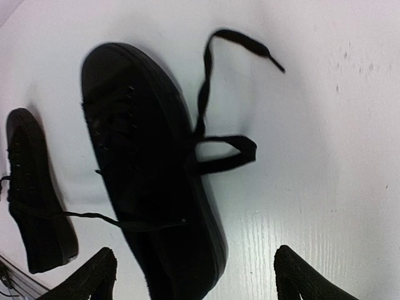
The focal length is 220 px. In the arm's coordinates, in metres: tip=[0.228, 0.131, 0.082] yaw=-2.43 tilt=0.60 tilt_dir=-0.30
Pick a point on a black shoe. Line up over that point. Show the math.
Black shoe: pixel (144, 169)
Going straight down, the gripper lands at: (233, 213)
Error right in the picture ≈ -0.058 m
Error up in the picture ≈ 0.040 m
Picture right, in the arm's axes = (cos(yaw), sin(yaw)) = (cos(-2.43), sin(-2.43)) = (-0.757, -0.653)
Picture up, in the arm's axes = (-sin(yaw), cos(yaw)) = (0.653, -0.757)
Move = error right · picture right + error up · picture up = -0.058 · (-0.757, -0.653) + 0.040 · (0.653, -0.757) = (0.070, 0.008) m
Target = tip + move = (0.228, 0.131) + (0.070, 0.008) = (0.298, 0.139) m
Distance to move = √(0.070² + 0.008²) = 0.070 m
Already lined up (within 0.02 m)? 0.070 ≥ 0.02, so no
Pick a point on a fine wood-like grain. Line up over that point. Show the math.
Fine wood-like grain: pixel (269, 237)
Going straight down, the gripper lands at: (233, 213)
Error right in the picture ≈ 0.032 m
Error up in the picture ≈ -0.021 m
Picture right, in the arm's axes = (cos(yaw), sin(yaw)) = (cos(-2.43), sin(-2.43)) = (-0.757, -0.653)
Picture up, in the arm's axes = (-sin(yaw), cos(yaw)) = (0.653, -0.757)
Move = error right · picture right + error up · picture up = 0.032 · (-0.757, -0.653) + (-0.021) · (0.653, -0.757) = (-0.038, -0.005) m
Target = tip + move = (0.228, 0.131) + (-0.038, -0.005) = (0.190, 0.126) m
Distance to move = √((-0.038)² + (-0.005)²) = 0.038 m
Already lined up (within 0.02 m)? 0.038 ≥ 0.02, so no
